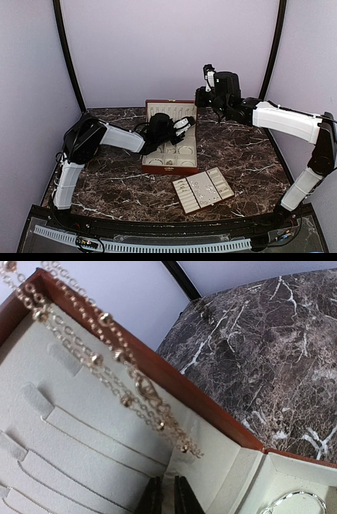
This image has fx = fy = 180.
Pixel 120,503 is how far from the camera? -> roughly 83 mm
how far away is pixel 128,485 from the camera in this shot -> roughly 87 mm
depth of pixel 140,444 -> roughly 92 mm
